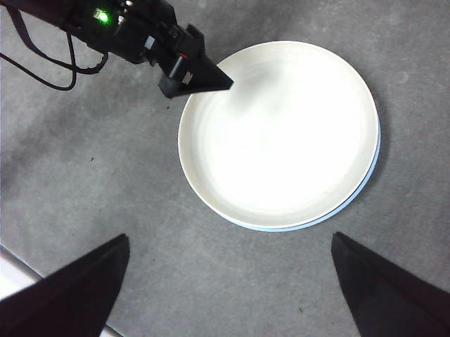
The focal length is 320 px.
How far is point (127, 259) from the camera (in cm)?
12.2
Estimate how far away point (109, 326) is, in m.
0.336
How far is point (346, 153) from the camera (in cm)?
32.2
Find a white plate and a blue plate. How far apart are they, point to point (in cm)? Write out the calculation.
White plate: pixel (278, 133), depth ≈ 35.5 cm
Blue plate: pixel (365, 177), depth ≈ 29.3 cm
Gap across the image ≈ 8.6 cm
Depth gap = 35.5 - 29.3 = 6.2 cm
Straight-line distance = √(gap across the image² + depth gap²) = √(8.6² + 6.2²) = 10.6 cm
